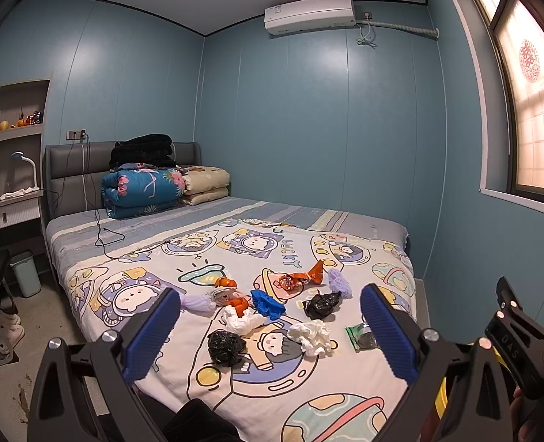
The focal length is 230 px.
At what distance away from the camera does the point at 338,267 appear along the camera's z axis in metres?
0.73

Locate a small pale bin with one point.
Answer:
[27, 279]

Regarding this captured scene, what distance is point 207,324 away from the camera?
457mm

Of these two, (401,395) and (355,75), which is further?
(355,75)

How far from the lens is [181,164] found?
2.38 meters

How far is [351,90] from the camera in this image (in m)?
1.61

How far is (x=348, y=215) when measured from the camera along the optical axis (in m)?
1.76

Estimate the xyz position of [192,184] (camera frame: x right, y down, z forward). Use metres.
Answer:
(-0.694, -0.325, 1.865)

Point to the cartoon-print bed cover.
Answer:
(306, 397)

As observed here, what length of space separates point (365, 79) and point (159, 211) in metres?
2.04

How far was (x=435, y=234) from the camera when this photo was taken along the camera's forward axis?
4.842ft

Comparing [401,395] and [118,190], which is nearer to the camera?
[401,395]

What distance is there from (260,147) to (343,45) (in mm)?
1330

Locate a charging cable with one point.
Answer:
(99, 225)

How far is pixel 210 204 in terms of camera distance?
1.98 metres

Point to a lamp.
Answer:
(34,175)

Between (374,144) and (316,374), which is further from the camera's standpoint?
(374,144)

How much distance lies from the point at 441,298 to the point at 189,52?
3528mm

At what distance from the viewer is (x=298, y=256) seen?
853mm

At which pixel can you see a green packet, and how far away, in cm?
(361,337), 40.6 cm

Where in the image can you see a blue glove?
[268, 304]

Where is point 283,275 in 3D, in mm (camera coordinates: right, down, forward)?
(36, 178, 716)

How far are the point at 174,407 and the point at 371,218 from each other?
174.8cm
